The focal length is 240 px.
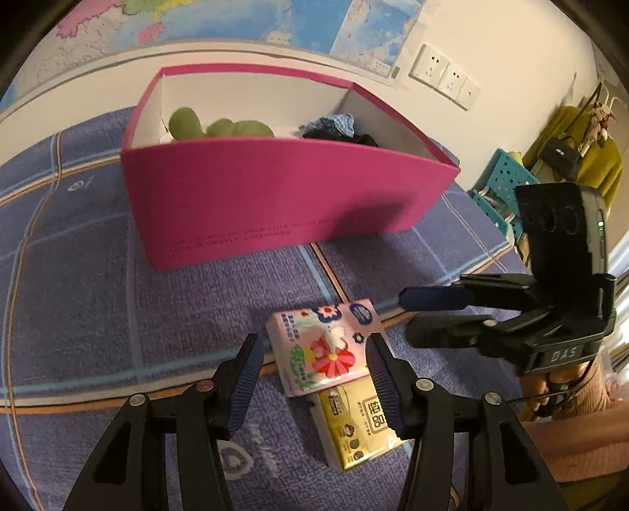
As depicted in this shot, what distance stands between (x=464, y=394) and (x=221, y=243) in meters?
0.244

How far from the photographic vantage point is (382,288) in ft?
0.701

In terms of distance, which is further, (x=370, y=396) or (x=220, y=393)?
(x=370, y=396)

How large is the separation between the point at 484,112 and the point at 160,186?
77.0cm

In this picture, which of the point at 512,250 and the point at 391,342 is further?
the point at 512,250

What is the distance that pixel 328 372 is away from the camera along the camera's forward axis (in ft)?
0.423

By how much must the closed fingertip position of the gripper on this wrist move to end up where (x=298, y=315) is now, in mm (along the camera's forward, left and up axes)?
(14, 10, 10)

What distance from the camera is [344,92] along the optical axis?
303 mm

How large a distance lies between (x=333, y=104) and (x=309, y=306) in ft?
1.083

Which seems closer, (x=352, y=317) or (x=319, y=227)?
(x=352, y=317)

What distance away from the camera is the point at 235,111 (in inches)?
10.73

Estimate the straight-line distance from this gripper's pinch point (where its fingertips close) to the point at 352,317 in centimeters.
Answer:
3.5

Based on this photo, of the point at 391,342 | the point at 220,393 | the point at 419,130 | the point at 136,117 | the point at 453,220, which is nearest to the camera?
the point at 220,393

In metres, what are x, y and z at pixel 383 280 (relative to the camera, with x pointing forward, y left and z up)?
(0.219, -0.063, -0.006)

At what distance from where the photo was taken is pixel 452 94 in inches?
14.62

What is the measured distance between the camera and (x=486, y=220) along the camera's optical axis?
0.410 m

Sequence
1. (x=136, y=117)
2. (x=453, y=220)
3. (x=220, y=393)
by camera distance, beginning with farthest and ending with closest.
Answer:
(x=453, y=220) > (x=136, y=117) > (x=220, y=393)

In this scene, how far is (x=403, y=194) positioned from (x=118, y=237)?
0.264 metres

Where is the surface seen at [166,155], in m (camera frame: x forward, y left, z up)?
(0.089, 0.070, 0.057)

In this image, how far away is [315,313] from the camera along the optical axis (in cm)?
14.9

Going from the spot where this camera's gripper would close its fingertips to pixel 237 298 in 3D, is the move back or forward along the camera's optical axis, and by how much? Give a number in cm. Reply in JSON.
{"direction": "forward", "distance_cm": 3.6}

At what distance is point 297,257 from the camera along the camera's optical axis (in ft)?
0.673

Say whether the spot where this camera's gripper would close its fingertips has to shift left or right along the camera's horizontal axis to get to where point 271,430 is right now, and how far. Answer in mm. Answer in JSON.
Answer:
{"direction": "left", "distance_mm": 26}

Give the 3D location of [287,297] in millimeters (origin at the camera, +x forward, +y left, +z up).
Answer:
(180, 20, -17)

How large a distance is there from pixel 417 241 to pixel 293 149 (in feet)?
0.680

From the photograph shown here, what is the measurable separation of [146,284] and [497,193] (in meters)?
1.006

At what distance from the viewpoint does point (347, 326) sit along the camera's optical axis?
0.150 meters
